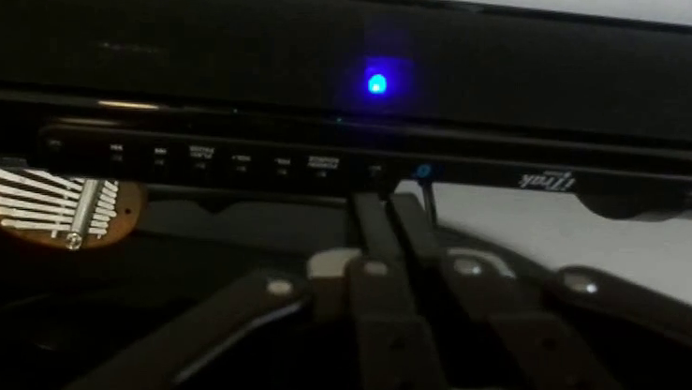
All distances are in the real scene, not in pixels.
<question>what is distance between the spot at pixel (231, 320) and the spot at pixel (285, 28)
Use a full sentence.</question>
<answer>The real-world distance between the spot at pixel (231, 320) and the spot at pixel (285, 28) is approximately 0.137 metres.</answer>
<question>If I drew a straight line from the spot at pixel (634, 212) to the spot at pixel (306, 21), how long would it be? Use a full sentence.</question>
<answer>Taking depth into account, the spot at pixel (634, 212) and the spot at pixel (306, 21) are 0.133 metres apart.</answer>
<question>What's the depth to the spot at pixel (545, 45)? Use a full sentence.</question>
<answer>Judging by eye, the spot at pixel (545, 45) is 0.246 metres from the camera.</answer>
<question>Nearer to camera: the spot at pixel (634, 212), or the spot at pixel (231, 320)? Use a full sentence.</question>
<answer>In the comparison between the spot at pixel (634, 212) and the spot at pixel (231, 320), the closer to the camera is the spot at pixel (231, 320).</answer>
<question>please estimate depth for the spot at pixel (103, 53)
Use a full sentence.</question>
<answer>The photo places the spot at pixel (103, 53) at a depth of 0.204 metres.</answer>
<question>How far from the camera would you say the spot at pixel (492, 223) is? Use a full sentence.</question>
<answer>The estimated depth of the spot at pixel (492, 223) from the camera is 0.338 metres.</answer>
